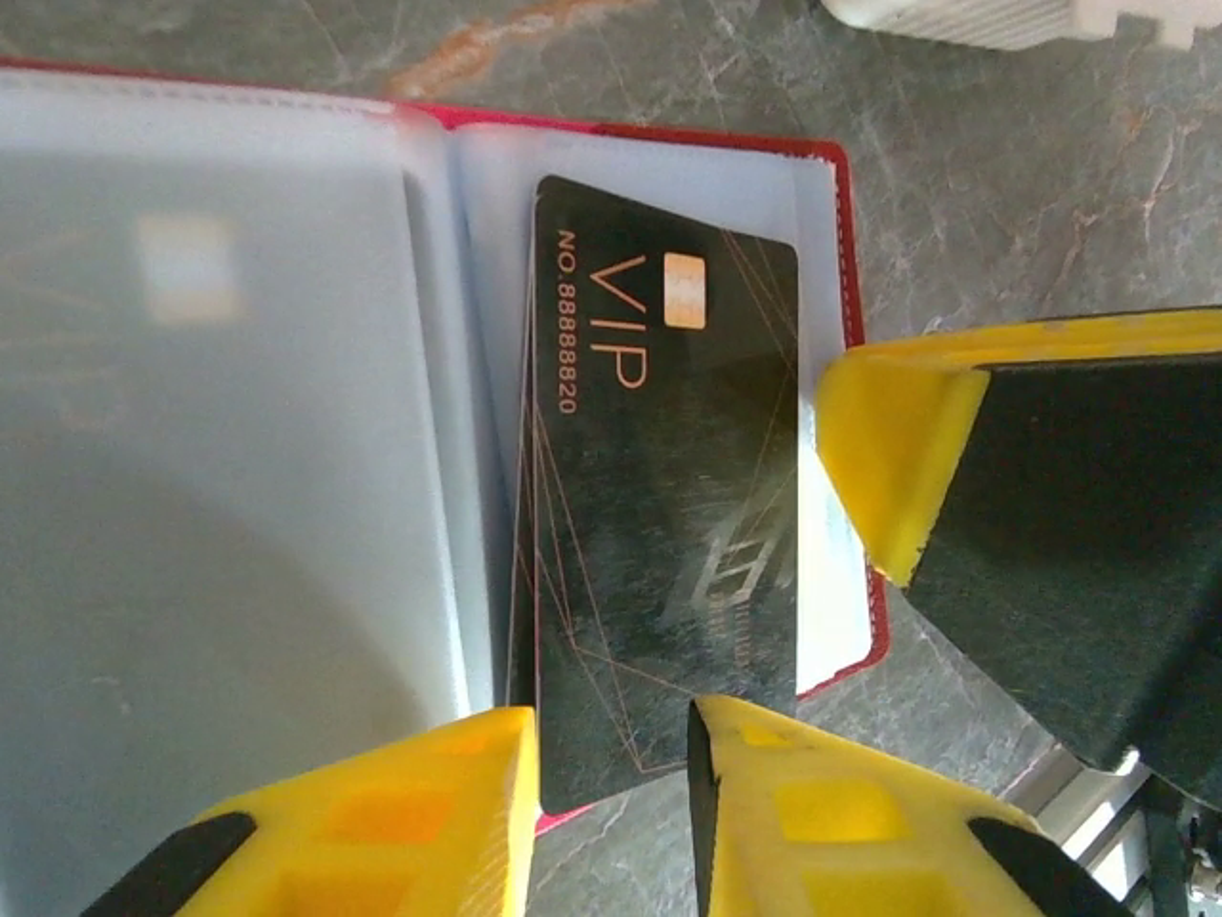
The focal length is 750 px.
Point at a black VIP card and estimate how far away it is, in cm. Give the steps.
Pixel: (663, 383)
Endpoints: (665, 213), (665, 770)
Apparent size = 770 − 213 = 557 px
Physical size ≈ 8.5 cm
Depth = focal length × physical size / apparent size = 750 × 8.5 / 557 = 11.4 cm
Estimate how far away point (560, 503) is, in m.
0.102
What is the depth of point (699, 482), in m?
0.116
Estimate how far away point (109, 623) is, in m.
0.076
